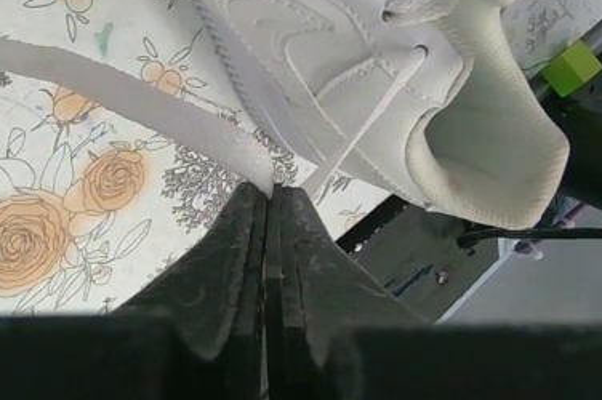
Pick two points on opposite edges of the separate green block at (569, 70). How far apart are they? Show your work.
Physical size ≈ 3.7 cm
Edge pixels: (552, 85), (591, 52)
Size in the image = √((591 - 552)² + (85 - 52)²) = 51 px
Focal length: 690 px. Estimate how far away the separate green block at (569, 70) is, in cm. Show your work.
Distance = focal length · physical size / size in the image = 690 · 3.7 / 51 = 50.1 cm
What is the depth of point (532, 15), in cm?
44.5
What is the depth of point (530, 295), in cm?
59.3
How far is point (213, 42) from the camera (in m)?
0.28
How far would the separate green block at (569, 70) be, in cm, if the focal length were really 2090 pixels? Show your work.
Distance = focal length · physical size / size in the image = 2090 · 3.7 / 51 = 151.6 cm
